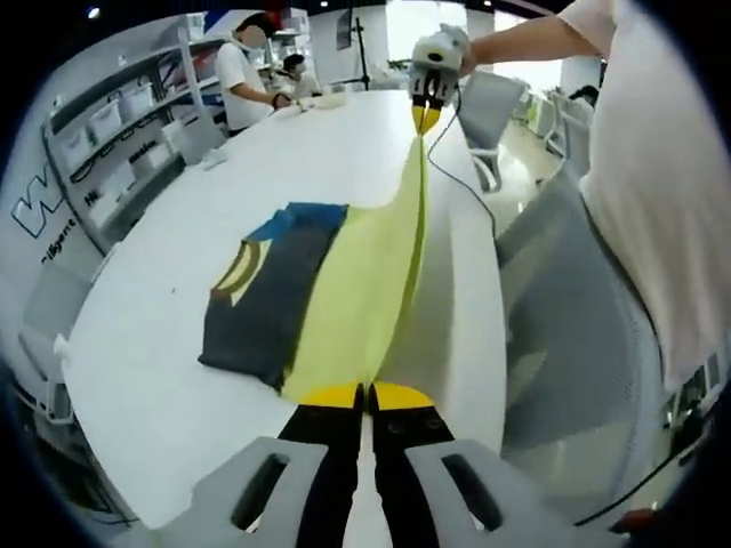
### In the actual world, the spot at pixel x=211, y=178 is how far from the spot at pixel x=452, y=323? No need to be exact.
893 mm

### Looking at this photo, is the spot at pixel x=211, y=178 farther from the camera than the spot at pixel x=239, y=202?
yes

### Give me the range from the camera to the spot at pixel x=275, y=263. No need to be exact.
390 mm

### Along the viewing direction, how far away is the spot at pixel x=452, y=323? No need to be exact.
305 mm

